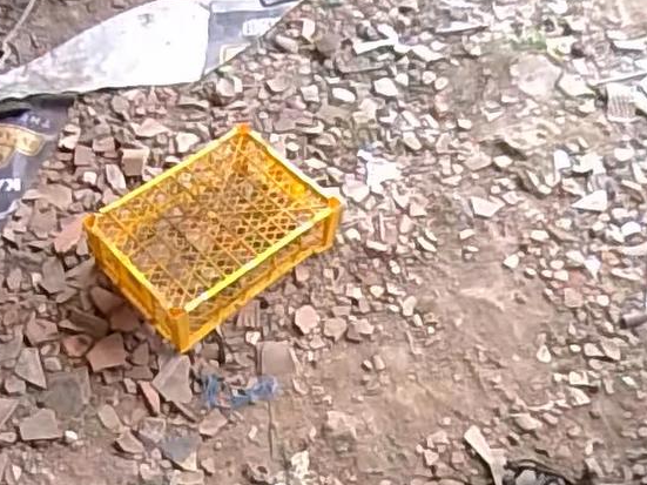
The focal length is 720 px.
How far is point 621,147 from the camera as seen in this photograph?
6.163 ft

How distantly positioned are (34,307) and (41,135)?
1.672 ft

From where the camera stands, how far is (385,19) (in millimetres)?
2153

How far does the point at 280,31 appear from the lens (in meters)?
2.085

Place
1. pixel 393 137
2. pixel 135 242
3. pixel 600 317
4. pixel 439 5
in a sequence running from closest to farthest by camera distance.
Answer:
pixel 135 242
pixel 600 317
pixel 393 137
pixel 439 5

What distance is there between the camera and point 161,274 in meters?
1.387

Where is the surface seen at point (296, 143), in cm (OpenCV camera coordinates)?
(-7.0, -24.0, 179.4)

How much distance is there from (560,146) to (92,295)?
1.171 m

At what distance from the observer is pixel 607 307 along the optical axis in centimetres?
159.1

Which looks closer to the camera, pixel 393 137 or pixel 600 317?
pixel 600 317

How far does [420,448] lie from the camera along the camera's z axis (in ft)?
4.430

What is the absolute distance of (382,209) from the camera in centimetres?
169.8

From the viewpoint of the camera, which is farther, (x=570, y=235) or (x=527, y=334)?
(x=570, y=235)

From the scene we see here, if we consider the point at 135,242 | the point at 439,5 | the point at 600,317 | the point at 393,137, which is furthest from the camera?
the point at 439,5

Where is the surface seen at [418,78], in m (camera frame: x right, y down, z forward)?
(0.244, -0.432, 1.990)

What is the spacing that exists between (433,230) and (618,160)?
1.660ft

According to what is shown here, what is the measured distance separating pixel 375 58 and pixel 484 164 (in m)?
0.468

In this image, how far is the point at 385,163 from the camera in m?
1.783

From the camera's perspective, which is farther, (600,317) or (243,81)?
(243,81)

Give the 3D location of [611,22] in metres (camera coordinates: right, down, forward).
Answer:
(0.805, -0.619, 2.218)

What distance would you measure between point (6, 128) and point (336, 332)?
3.153ft

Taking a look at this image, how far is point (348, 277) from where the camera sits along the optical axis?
61.97 inches

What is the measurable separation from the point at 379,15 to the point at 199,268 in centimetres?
111.9
